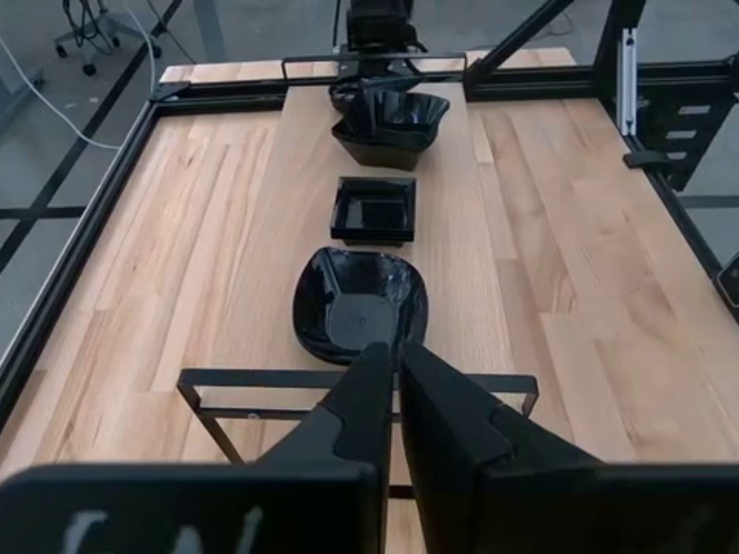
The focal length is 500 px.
**Question:** What's the camera depth reading for the spot at pixel 450,222? (in metres) Reply in plain English.
**Answer:** Maybe 0.407m.

**Question:** What is the distance between the camera and the spot at pixel 40,139? (in metres) Reply in plain English.
**Answer:** 2.387m, roughly.

**Question:** Checking: how far is the spot at pixel 163,387 from my camera right now? (in metres) Reply in plain English.
**Answer:** Approximately 0.478m.

**Question:** At what distance from the camera does the spot at pixel 724,376 appear? (in metres) Reply in plain English.
**Answer:** 0.473m.

**Question:** Range to the spot at pixel 34,65? (in metres) Reply in plain English.
**Answer:** Close to 2.919m.

**Question:** Which of the spot at pixel 259,287 and the spot at pixel 134,182 is the camera farther from? Reply in plain English.
**Answer:** The spot at pixel 134,182, by depth.

**Question:** Work out how far the spot at pixel 450,222 is from the spot at pixel 724,376. (in metres) Reply in plain English.
**Answer:** 0.307m or so.

**Question:** How distant is the spot at pixel 134,182 from the spot at pixel 34,65? (in metres) Reply in plain English.
**Answer:** Best guess: 3.007m.

